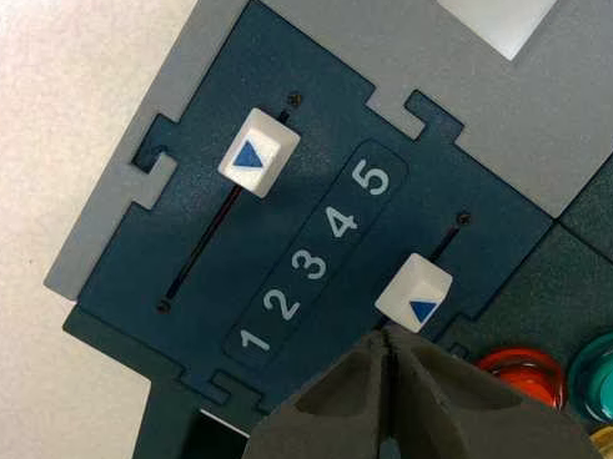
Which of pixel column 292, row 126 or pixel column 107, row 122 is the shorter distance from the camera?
pixel column 292, row 126
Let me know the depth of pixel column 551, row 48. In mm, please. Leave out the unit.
134
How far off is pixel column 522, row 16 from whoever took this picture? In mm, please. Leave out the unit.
133
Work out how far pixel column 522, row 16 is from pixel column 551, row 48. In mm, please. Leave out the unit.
11
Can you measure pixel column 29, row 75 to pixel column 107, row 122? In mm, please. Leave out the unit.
35
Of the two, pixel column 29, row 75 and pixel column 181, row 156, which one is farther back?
pixel column 29, row 75
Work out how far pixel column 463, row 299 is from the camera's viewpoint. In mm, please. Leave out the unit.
153
